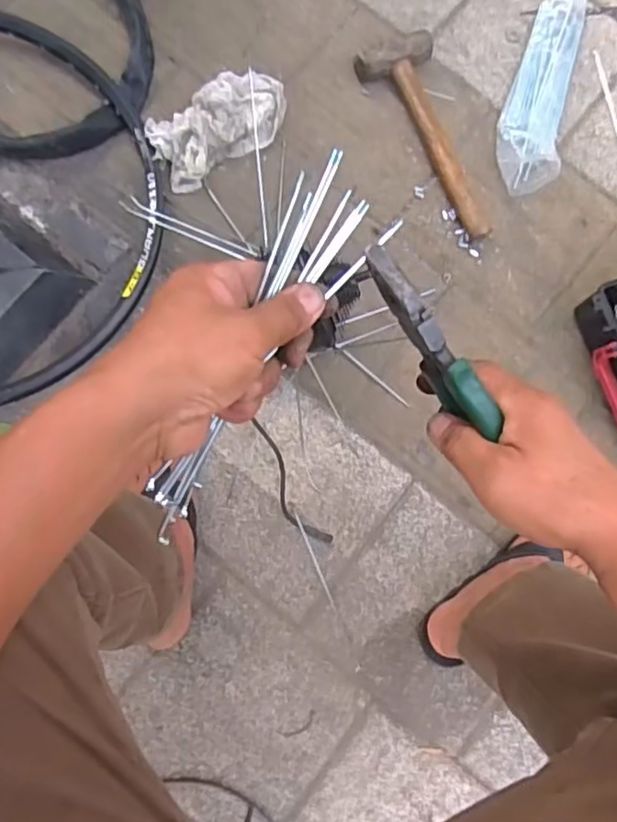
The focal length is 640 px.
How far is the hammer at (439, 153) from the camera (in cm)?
90.6
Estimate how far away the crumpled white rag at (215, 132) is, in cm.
88.3
